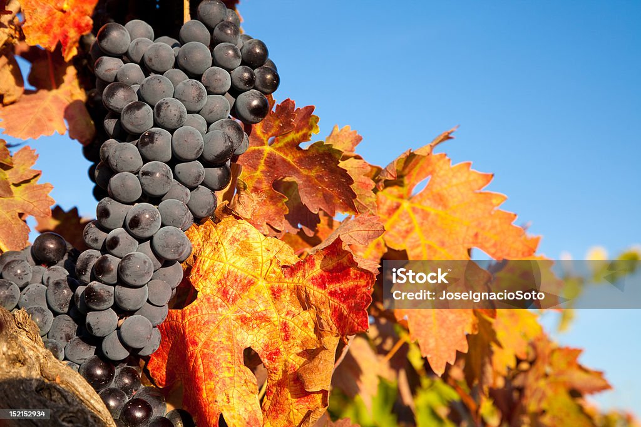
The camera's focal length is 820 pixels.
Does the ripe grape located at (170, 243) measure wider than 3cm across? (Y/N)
N.

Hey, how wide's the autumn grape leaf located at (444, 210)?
It measures about 8.5cm.

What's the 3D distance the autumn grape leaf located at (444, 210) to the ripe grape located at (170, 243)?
Close to 15.9cm.

